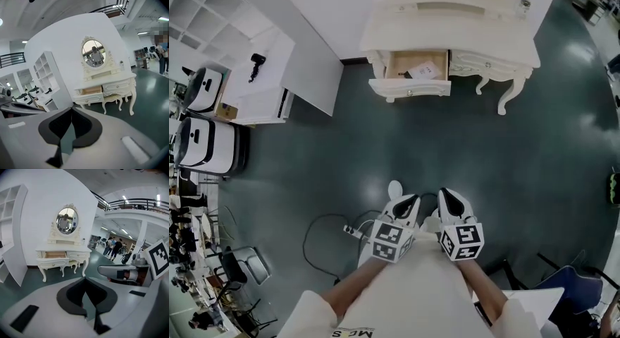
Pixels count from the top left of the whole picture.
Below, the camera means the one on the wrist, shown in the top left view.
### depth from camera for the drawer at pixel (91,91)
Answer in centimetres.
91.1 cm.

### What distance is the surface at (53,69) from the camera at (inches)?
46.6 in.

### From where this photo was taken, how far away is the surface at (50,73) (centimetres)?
120.5 cm.

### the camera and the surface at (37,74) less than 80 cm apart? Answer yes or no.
No.

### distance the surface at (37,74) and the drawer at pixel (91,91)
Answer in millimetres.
1898 mm.

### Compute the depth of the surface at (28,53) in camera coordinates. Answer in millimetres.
1471 mm.

